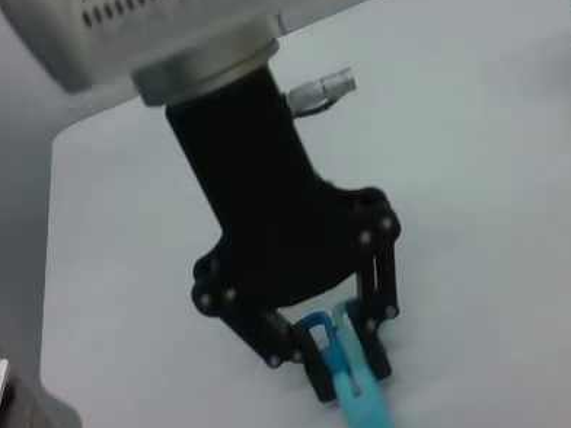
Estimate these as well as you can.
[request] In three-dimensional space, how far apart are point (x=117, y=251) and point (x=159, y=195), in centimetres?
[reply] 7 centimeters
[request] What's the distance to point (x=220, y=123) from the camera position, in centimetres?
[reply] 33 centimeters
[request] What's the distance from my viewpoint to point (x=117, y=251), in centimetres?
[reply] 62 centimeters
[request] I'm wondering how far point (x=452, y=125) is from point (x=220, y=123). In centimetres, please.
[reply] 30 centimeters
[request] If I drew a straight line from point (x=107, y=185) to point (x=383, y=393), how long would it be, in centimetres?
[reply] 38 centimeters
[request] Let me know the depth of point (x=530, y=261). In centimetres, please.
[reply] 45 centimeters
